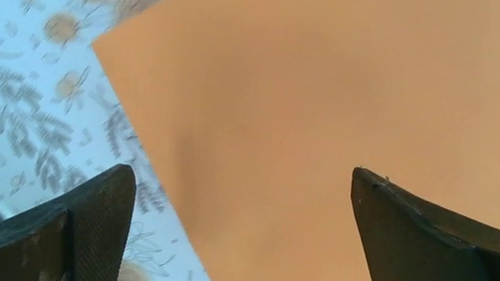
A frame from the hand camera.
Is the paper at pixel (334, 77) less than 9.3 inches from where the fingers end?
=> Yes
